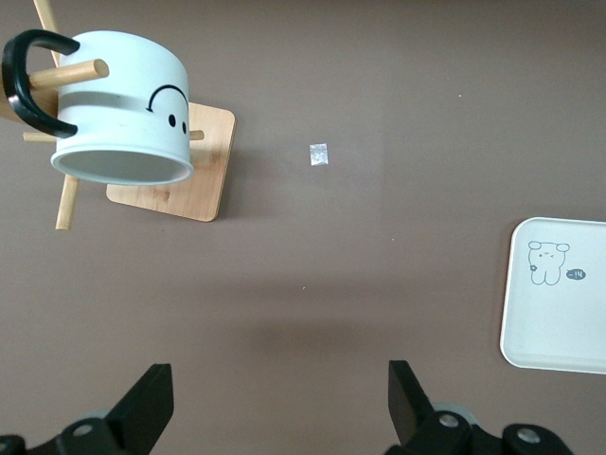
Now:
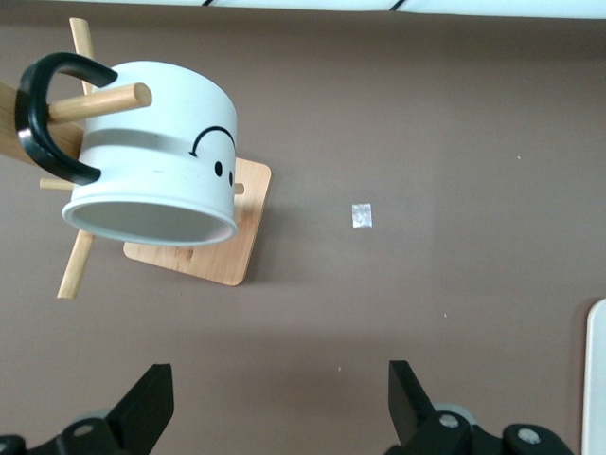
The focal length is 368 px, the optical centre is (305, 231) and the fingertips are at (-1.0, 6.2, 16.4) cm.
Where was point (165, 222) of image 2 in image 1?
[133, 166]
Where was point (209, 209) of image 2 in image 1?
[167, 154]
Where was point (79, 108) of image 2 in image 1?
[53, 79]
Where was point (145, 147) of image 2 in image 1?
[109, 106]
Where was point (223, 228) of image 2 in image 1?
[182, 169]
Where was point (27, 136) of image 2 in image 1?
[16, 101]
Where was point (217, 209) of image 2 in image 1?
[174, 154]
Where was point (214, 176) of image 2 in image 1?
[169, 126]
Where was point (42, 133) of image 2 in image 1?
[26, 98]
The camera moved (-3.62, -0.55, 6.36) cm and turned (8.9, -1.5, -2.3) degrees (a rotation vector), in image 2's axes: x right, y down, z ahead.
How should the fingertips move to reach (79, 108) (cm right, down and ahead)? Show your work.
In image 1: (53, 79)
Lens distortion: small
With the camera's turn undone = (53, 79) rotated by (-8.9, 1.5, 2.3) degrees = (84, 135)
Parallax in y = 135 - 108 = 27 px
Pixels from centre = 135 - 231 = -96 px
Depth = (focal length × move down - pixels from centre × move ahead) / parallax = (368 × (-0.55) - (-96) × 6.36) / 27 = (-202.4 - (-610.56)) / 27 = 408.16 / 27 = 15.1 cm
Right of the camera = (x - centre x) × depth / focal length = (79 - 305) × 15.1 / 368 = -9.3 cm
Down from the camera = (y - centre y) × depth / focal length = (108 - 231) × 15.1 / 368 = -5.0 cm
Offset = (right, down, depth) - fingertips = (-9.3, -5.0, 15.1) - (-1.0, 6.2, 16.4) = (-8.3, -11.2, -1.3) cm
Between the fingers? no
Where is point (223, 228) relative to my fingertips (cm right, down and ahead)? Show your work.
In image 1: (182, 169)
Lens distortion: small
With the camera's turn undone = (182, 169) rotated by (-8.9, 1.5, 2.3) degrees = (196, 222)
Parallax in x = 196 - 223 = -27 px
Pixels from centre = 196 - 305 = -109 px
Depth = (focal length × move right - pixels from centre × move ahead) / parallax = (368 × (-3.62) - (-109) × 6.36) / (-27) = (-1332.16 - (-693.24)) / (-27) = -638.92 / (-27) = 23.7 cm
Right of the camera = (x - centre x) × depth / focal length = (223 - 305) × 23.7 / 368 = -5.3 cm
Down from the camera = (y - centre y) × depth / focal length = (228 - 231) × 23.7 / 368 = -0.2 cm
Offset = (right, down, depth) - fingertips = (-5.3, -0.2, 23.7) - (-1.0, 6.2, 16.4) = (-4.3, -6.4, 7.3) cm
Between the fingers? no
